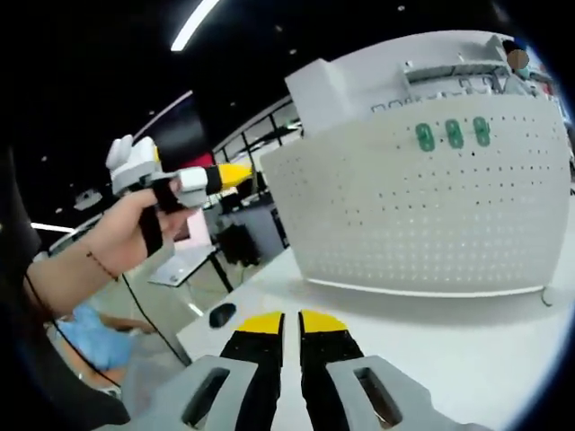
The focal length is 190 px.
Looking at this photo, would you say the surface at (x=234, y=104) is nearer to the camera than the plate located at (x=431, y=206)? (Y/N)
N
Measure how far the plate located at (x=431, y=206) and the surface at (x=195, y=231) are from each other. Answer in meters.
0.863 m
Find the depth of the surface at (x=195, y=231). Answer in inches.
31.3 in
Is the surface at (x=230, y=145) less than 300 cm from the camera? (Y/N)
N
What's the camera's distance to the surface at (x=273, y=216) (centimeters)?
236.1 cm
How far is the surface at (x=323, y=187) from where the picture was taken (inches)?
15.0 in
